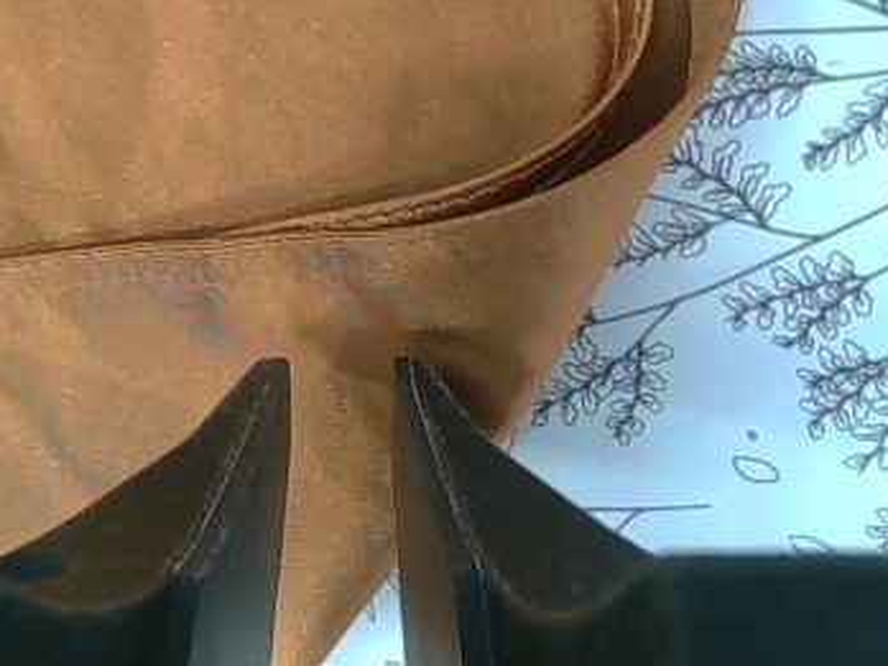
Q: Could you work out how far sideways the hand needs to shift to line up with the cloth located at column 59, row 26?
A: Left 4.4cm.
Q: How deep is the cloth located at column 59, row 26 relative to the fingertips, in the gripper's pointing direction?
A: 4.7cm.
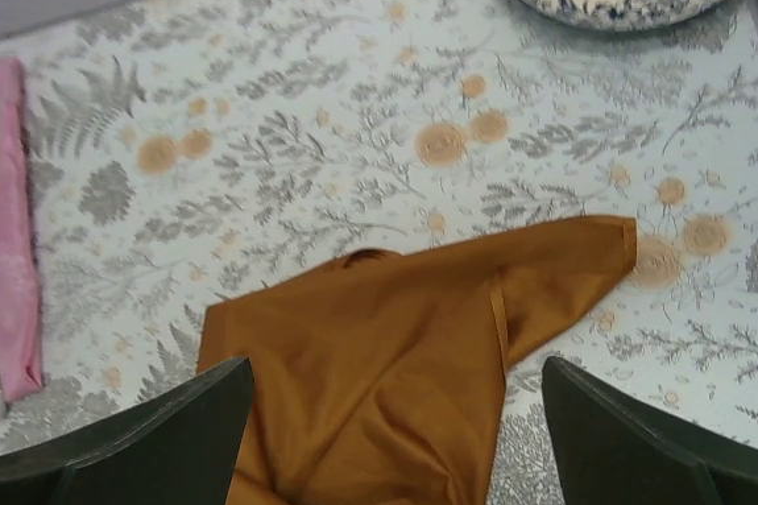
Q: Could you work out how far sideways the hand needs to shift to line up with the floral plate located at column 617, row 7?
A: Right 16.8cm.
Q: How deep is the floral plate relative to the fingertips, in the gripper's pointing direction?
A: 35.1cm.
